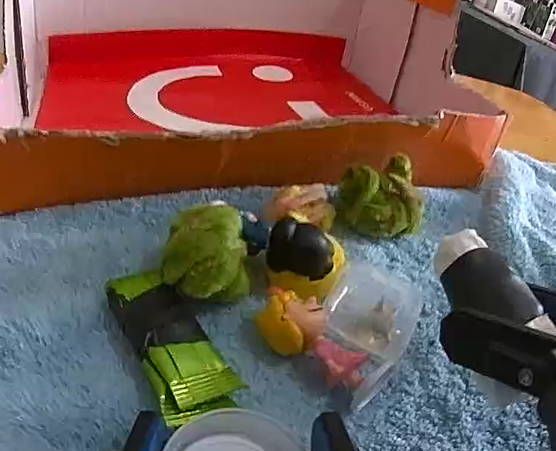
* **lens-to-spot at (x=159, y=42) distance (cm):** 33.5
* **lens-to-spot at (x=434, y=149) distance (cm):** 22.2
* **lens-to-spot at (x=61, y=318) distance (cm):** 13.9
* **lens-to-spot at (x=173, y=308) distance (cm):** 14.0
* **lens-to-spot at (x=352, y=219) distance (cm):** 19.7
* **lens-to-spot at (x=90, y=439) distance (cm):** 10.9
